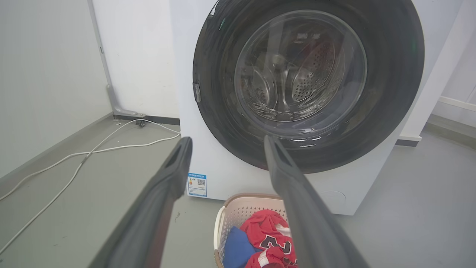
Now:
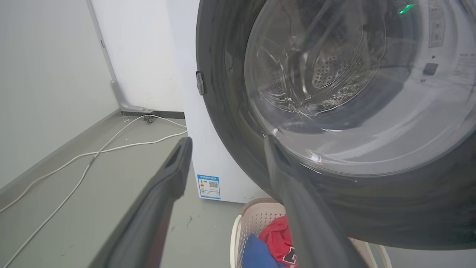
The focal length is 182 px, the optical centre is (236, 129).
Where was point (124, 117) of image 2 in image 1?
[116, 120]
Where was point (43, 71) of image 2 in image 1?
[44, 72]
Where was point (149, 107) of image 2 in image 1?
[141, 111]
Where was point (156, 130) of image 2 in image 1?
[147, 134]
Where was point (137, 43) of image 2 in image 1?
[135, 52]
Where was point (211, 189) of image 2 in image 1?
[199, 187]
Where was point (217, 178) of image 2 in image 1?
[205, 176]
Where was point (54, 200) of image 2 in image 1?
[46, 195]
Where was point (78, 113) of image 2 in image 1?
[73, 114]
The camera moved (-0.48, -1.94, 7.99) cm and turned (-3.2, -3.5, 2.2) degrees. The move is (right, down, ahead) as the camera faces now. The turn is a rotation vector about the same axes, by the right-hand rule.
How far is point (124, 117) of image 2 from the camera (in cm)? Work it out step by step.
Match in image 1: (116, 120)
Lens distortion: small
Without the rotation = (116, 120) rotated by (3.2, 3.5, -2.2) degrees = (131, 115)
Parallax in x = 131 - 124 = 7 px, too small to triangulate
Estimated depth ≈ 117.4 cm
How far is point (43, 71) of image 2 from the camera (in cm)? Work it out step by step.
Match in image 1: (44, 72)
Lens distortion: too large to triangulate
Estimated depth ≈ 69.8 cm
